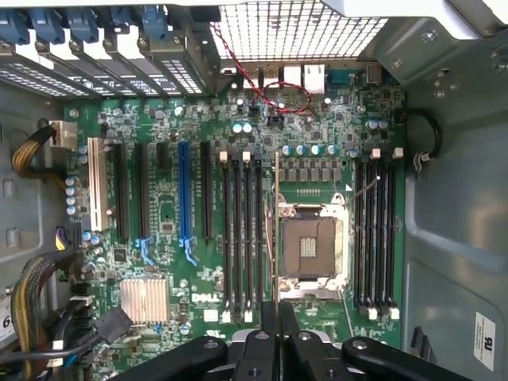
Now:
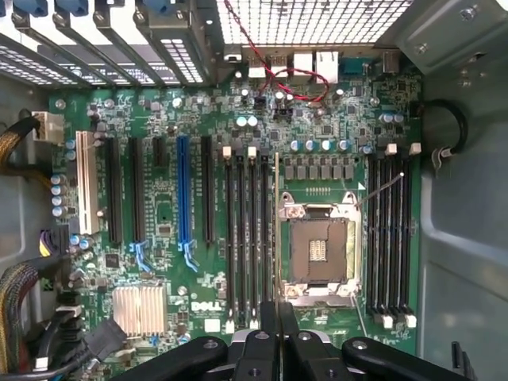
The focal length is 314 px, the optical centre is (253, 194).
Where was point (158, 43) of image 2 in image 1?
[159, 63]
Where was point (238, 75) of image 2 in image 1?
[234, 86]
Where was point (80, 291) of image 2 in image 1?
[91, 283]
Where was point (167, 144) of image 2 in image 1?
[169, 149]
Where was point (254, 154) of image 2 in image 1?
[248, 158]
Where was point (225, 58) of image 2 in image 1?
[221, 71]
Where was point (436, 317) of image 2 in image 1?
[417, 310]
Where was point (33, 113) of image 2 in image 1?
[50, 123]
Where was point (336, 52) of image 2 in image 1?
[322, 65]
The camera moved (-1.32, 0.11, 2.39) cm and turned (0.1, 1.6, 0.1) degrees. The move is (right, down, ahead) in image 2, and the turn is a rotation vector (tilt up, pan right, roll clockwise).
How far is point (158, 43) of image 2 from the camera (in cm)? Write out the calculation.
In image 1: (159, 63)
Lens distortion: small
With the camera's turn undone = (159, 63) rotated by (-0.1, -1.6, -0.1) degrees = (149, 63)
Shift in y = 63 - 43 = 20 px
Pixels from centre = 63 - 194 = -131 px
Depth = (focal length * move down - pixels from centre * move ahead) / shift = (314 * 0.11 - (-131) * 2.39) / 20 = (34.54 - (-313.09)) / 20 = 347.63 / 20 = 17.4 cm
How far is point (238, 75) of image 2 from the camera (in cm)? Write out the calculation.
In image 1: (234, 86)
Lens distortion: small
With the camera's turn undone = (234, 86) rotated by (-0.1, -1.6, -0.1) degrees = (225, 86)
Shift in x = 225 - 238 = -13 px
Pixels from centre = 225 - 253 = -28 px
Depth = (focal length * move right - pixels from centre * move ahead) / shift = (314 * (-1.32) - (-28) * 2.39) / (-13) = (-414.48 - (-66.92)) / (-13) = -347.56 / (-13) = 26.7 cm
